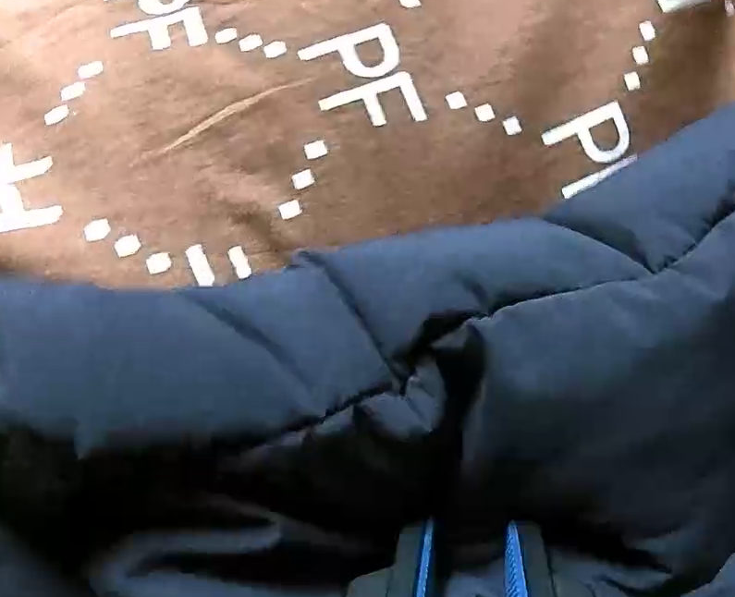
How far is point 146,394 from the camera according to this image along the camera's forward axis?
0.302 ft

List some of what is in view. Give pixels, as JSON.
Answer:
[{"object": "brown cover", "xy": [293, 69]}]

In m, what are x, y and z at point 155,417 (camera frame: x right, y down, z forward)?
(-0.037, 0.019, 0.090)

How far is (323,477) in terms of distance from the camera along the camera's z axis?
0.094 meters

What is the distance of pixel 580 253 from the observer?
0.104 m

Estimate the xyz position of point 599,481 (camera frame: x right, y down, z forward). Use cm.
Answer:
(4.4, 3.4, 9.7)

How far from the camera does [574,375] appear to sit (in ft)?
0.308

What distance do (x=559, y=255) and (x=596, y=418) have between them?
0.103 feet

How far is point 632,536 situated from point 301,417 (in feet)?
0.240

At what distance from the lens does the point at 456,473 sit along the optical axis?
0.326 feet

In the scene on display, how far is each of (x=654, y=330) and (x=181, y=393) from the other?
8.6cm

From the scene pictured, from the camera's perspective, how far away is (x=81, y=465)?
0.290 feet

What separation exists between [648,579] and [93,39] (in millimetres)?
215

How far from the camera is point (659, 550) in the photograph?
0.100 meters

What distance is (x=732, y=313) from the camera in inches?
3.99
